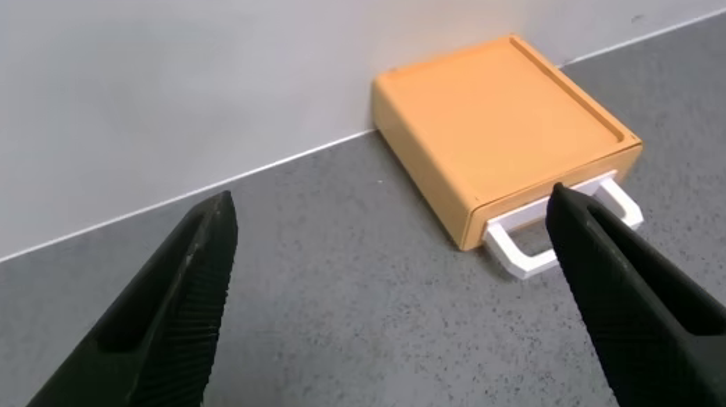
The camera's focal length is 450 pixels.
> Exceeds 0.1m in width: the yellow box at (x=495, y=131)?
Yep.
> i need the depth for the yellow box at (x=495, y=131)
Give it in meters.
0.459
